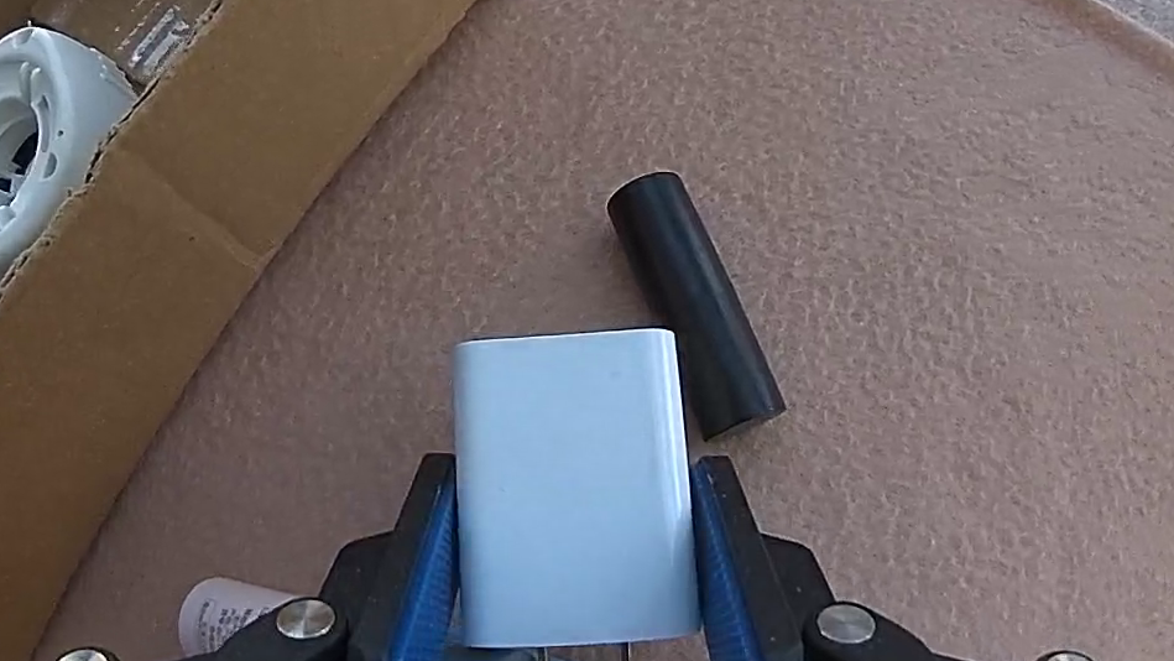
Input: Using the usual image convention with the origin at the top-left corner, which has a greater row index: the black cylinder at (677, 265) or the white power adapter at (567, 427)?
Output: the white power adapter
Input: Scanning the photo bottom row first and moving up, which gets encountered later, the black cylinder at (677, 265) or the white power adapter at (567, 427)?
Output: the black cylinder
